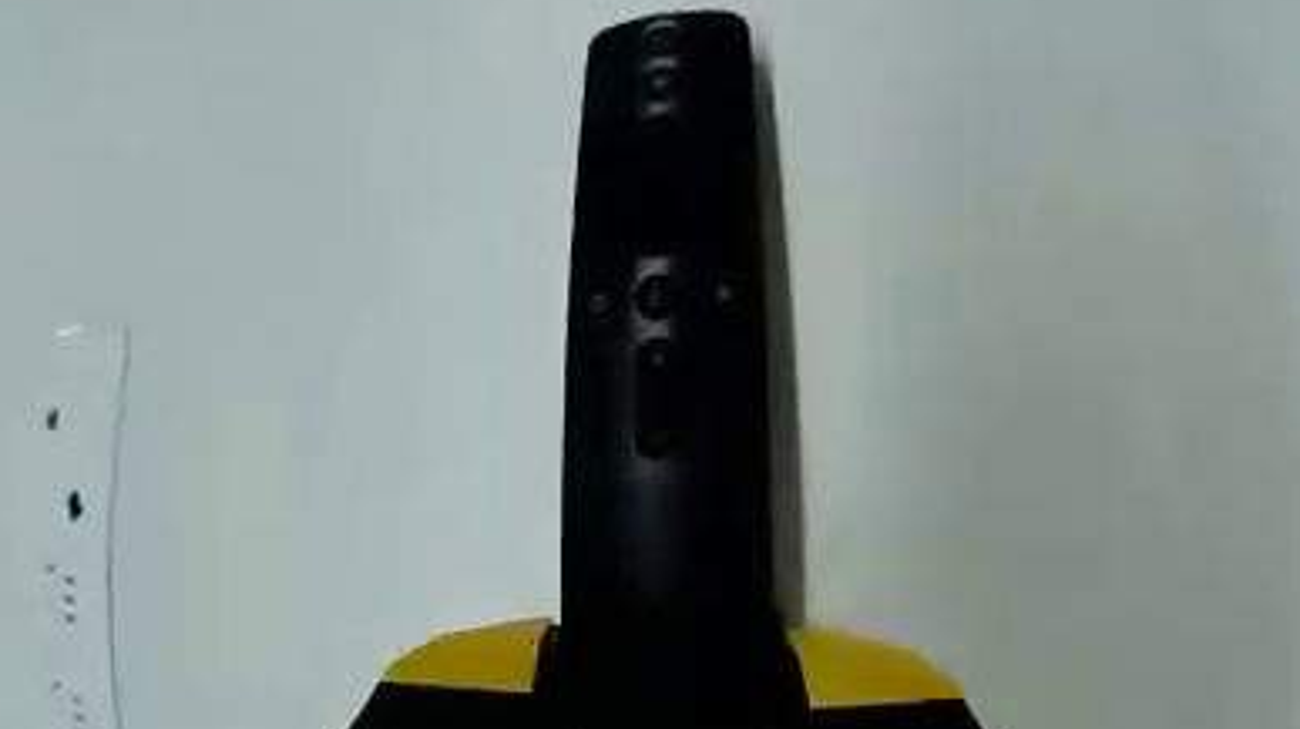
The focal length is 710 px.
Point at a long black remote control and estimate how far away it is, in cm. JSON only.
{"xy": [676, 653], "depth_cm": 10.4}
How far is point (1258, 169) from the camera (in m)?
0.137
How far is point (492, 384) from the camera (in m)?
0.155
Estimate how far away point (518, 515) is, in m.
0.145
